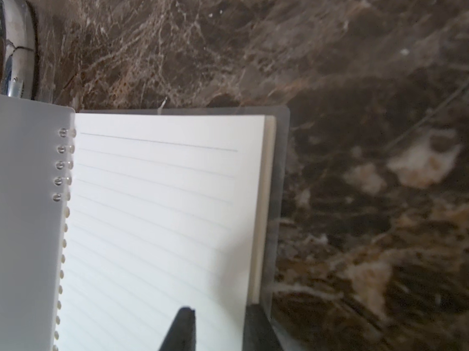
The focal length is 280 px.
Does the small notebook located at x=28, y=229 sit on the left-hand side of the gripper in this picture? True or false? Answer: True.
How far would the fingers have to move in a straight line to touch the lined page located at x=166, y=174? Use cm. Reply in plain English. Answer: The gap from the gripper tips to the lined page located at x=166, y=174 is around 6.0 cm.
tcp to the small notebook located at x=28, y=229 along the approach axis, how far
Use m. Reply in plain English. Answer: The axial distance from the jaws to the small notebook located at x=28, y=229 is 0.062 m.
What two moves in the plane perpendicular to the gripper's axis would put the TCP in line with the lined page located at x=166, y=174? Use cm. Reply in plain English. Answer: To center the lined page located at x=166, y=174 on the tool axis, the gripper moves 2.5 cm to the left and 2.6 cm up.
